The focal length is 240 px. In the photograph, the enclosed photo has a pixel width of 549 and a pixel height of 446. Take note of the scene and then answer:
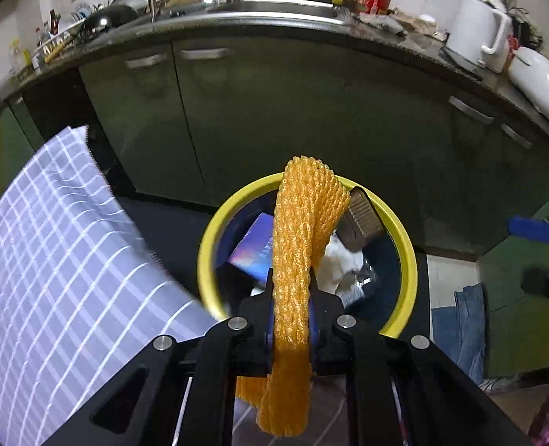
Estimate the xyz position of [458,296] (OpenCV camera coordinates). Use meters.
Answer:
(0.844, 0.347, 0.829)

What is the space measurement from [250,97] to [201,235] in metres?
0.65

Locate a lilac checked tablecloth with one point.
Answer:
[55,273]

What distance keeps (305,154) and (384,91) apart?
284 millimetres

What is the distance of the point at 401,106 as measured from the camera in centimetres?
43.7

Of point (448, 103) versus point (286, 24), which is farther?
point (448, 103)

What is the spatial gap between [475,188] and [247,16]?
31.32 inches

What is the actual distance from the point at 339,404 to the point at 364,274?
164mm

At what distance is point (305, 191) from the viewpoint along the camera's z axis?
0.412ft

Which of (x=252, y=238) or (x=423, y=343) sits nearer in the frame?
(x=423, y=343)

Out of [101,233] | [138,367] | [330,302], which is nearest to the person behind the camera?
[138,367]

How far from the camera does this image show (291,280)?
0.09m

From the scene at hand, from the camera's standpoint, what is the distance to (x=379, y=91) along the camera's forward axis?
42.5 centimetres

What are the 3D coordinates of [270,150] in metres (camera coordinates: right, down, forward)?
(-0.012, -0.204, 0.660)

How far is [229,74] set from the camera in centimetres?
47.0

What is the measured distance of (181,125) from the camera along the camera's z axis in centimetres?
63.5

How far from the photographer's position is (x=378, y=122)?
493mm

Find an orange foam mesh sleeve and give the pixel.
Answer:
(297, 242)

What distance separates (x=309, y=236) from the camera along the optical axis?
0.374 feet

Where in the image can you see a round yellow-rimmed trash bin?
(400,242)

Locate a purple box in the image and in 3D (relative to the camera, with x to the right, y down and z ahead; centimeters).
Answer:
(252, 250), at (-2.6, 3.3, 28.5)
